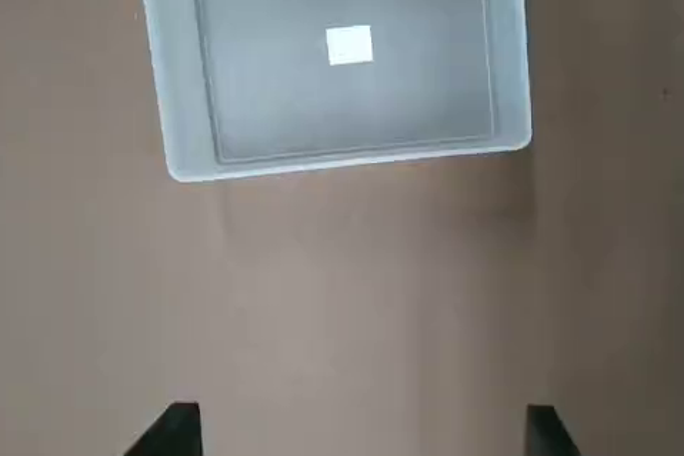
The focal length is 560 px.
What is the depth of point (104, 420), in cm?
62.4
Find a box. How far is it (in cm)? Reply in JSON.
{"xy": [336, 162], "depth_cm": 49.7}
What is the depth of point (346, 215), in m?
0.594
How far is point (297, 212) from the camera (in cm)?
59.3
